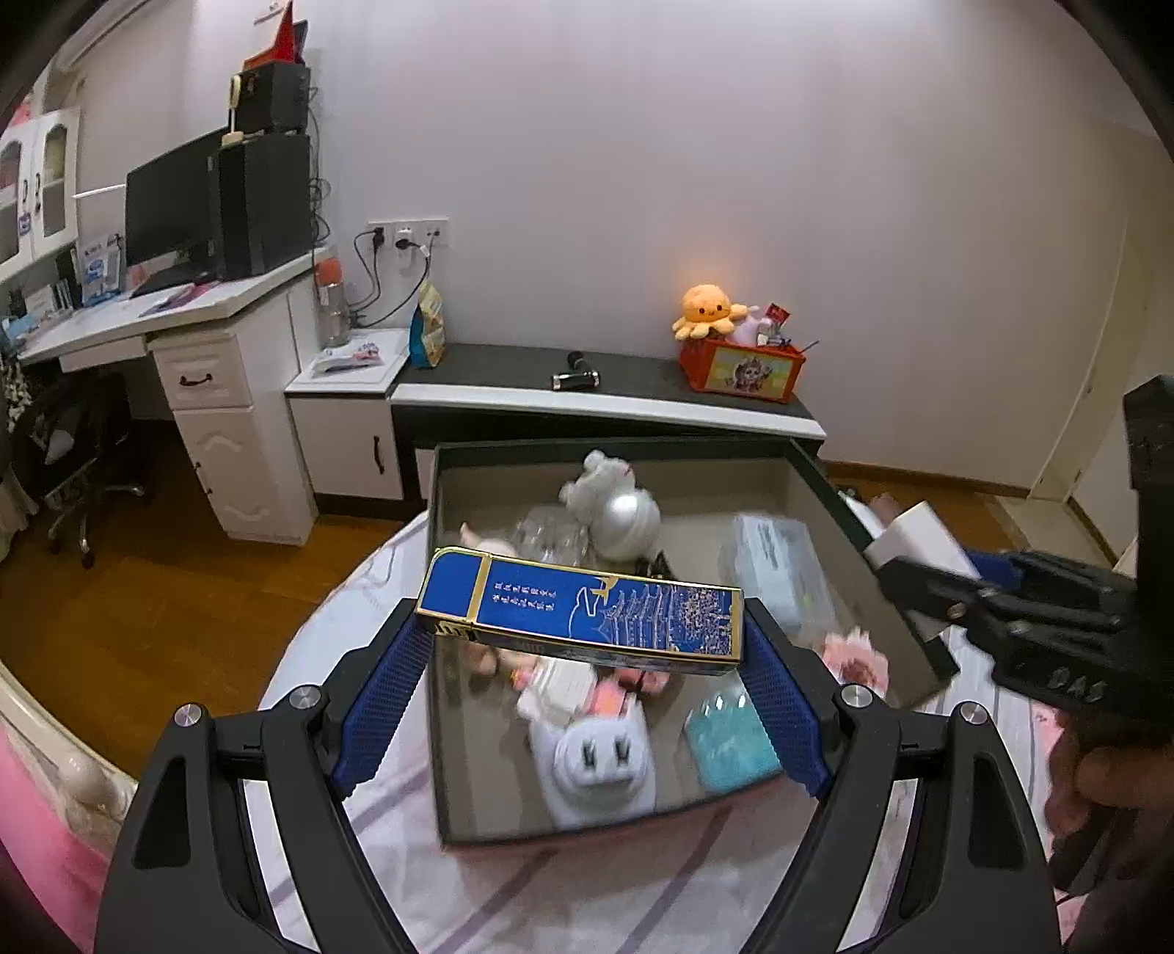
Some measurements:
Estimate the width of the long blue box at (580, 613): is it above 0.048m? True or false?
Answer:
false
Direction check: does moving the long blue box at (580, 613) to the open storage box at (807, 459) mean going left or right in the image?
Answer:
right
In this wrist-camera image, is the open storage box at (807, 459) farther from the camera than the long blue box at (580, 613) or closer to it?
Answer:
farther
